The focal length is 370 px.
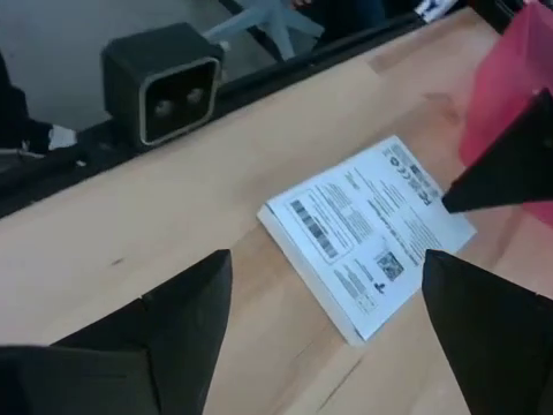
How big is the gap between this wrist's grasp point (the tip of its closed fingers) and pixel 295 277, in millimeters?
90

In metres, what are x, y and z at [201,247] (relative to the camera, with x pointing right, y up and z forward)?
(-0.036, -0.019, 0.186)

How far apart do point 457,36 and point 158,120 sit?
35.0 cm

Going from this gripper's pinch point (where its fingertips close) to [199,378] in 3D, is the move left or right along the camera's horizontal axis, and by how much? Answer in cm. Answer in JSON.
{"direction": "left", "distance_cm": 3.4}

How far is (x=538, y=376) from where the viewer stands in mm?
61

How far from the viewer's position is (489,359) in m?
0.074

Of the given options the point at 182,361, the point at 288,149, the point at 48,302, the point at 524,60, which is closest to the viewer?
the point at 182,361

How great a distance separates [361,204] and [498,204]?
0.234 ft

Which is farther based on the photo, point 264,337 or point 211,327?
point 264,337

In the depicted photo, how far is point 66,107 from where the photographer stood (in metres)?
1.076

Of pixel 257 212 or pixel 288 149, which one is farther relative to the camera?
pixel 288 149

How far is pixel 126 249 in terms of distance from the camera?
17.4 cm

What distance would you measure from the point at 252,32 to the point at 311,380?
1514 millimetres

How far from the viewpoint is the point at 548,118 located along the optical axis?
152mm

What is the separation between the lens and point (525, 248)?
267 millimetres

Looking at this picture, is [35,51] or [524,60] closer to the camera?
[524,60]

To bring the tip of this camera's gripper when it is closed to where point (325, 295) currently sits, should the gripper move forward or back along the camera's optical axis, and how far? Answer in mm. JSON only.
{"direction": "forward", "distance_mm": 77}

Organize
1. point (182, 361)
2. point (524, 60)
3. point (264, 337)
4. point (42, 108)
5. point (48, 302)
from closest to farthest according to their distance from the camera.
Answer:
point (182, 361), point (48, 302), point (264, 337), point (524, 60), point (42, 108)

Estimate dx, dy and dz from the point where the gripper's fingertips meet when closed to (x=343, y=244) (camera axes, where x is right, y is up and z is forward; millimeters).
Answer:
(18, -2, 87)

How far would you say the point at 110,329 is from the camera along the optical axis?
0.212 feet

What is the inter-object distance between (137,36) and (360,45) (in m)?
0.207

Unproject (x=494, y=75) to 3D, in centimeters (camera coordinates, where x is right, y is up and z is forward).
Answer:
(18.4, 11.1, 30.4)

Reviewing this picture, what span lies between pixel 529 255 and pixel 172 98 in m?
0.264

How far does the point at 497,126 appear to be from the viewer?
0.266m

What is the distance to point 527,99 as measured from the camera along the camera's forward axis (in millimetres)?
245

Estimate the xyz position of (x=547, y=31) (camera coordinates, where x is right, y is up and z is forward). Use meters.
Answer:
(0.252, 0.163, 0.331)

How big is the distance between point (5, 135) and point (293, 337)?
0.995 meters
